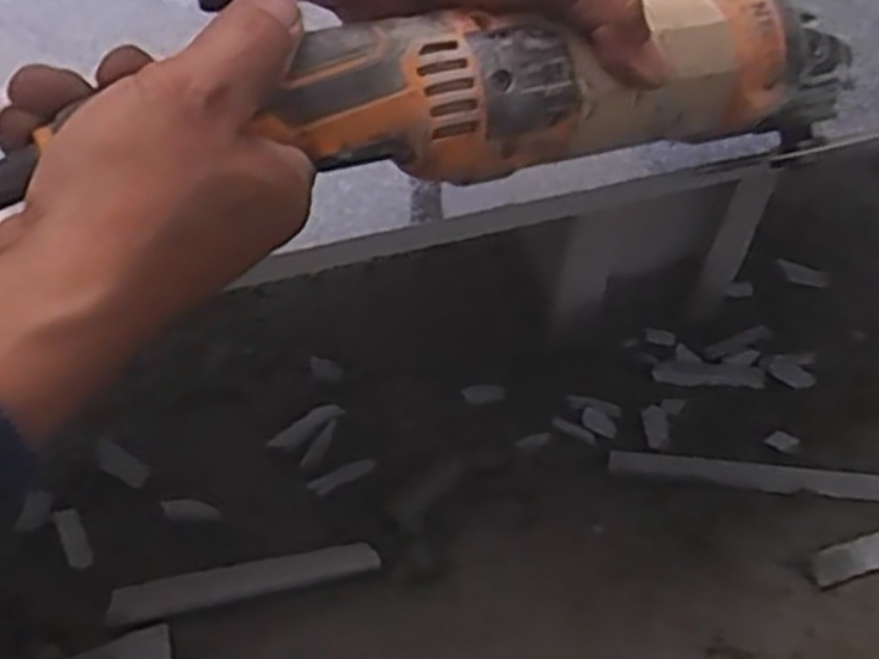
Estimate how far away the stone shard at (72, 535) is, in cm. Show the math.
Endpoints: (63, 510), (85, 569)
True size ≈ 3.7 cm
Size in the image = sqrt((85 - 63)^2 + (569 - 510)^2) = 63 px
Focal length ≈ 960 px
Distance = focal length * true size / size in the image = 960 * 3.7 / 63 = 56.4 cm
